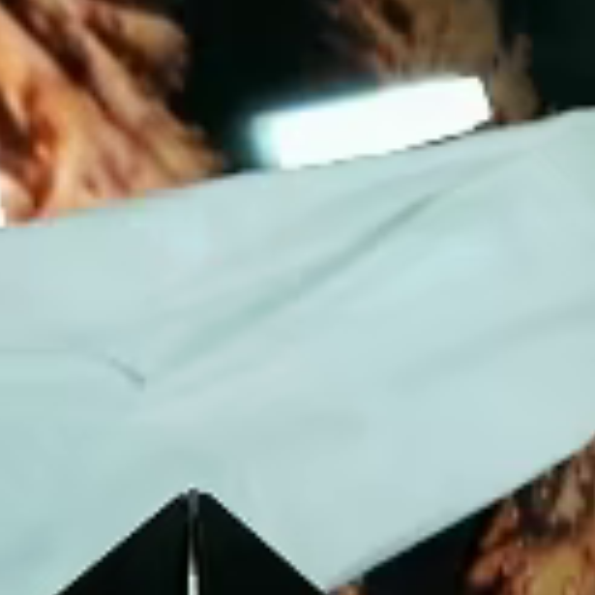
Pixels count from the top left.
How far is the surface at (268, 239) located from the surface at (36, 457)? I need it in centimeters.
14.3 cm
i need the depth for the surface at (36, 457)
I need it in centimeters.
36.7 cm
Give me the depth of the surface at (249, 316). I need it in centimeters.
45.1 cm
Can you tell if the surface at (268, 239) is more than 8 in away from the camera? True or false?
True
